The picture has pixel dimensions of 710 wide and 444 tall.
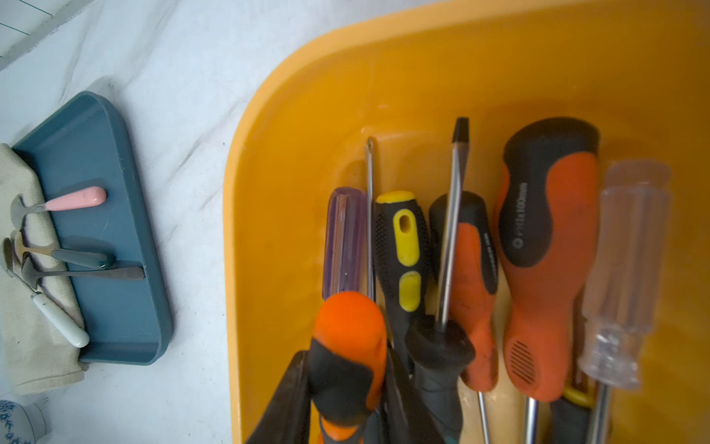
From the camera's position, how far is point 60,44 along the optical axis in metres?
0.235

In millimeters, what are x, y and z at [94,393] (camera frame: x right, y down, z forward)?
(-297, 189, 293)

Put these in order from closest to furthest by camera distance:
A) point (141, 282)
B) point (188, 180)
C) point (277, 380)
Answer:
1. point (277, 380)
2. point (188, 180)
3. point (141, 282)

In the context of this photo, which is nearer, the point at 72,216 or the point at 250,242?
the point at 250,242

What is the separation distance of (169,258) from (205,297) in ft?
0.153

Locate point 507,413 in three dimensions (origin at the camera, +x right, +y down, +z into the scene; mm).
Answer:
(80, 88, 122)

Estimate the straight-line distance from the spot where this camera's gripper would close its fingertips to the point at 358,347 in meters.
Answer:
0.028

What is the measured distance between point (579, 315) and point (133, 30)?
0.325 meters

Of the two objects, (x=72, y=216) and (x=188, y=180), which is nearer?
(x=188, y=180)

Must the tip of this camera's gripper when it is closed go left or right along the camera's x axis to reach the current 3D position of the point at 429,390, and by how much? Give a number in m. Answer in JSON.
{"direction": "right", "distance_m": 0.034}

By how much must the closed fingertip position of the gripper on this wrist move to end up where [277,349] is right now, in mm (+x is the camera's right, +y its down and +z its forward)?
(-33, 7, 27)

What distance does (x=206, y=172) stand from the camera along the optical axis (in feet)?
0.597

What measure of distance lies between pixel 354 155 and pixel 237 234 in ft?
0.237

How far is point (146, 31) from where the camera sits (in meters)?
0.189

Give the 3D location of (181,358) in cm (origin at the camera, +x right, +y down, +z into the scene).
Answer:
(-14.5, 11.3, 22.0)

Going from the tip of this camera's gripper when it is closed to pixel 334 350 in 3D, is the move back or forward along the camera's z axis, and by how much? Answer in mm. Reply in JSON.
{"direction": "back", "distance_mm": 23}

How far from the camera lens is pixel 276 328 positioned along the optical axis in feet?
0.393

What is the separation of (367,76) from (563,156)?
69mm

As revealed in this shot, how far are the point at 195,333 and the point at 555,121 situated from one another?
0.262 m

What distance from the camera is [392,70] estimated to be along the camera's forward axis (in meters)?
0.081

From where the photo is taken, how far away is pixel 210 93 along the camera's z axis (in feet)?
0.564

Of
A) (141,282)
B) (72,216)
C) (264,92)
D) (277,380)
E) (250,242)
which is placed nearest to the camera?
(264,92)

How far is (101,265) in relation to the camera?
0.231 m

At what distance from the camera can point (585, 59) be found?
72 millimetres

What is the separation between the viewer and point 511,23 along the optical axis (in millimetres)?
60

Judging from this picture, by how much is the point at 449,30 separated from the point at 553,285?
0.086 m

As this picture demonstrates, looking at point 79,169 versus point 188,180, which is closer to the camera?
point 188,180
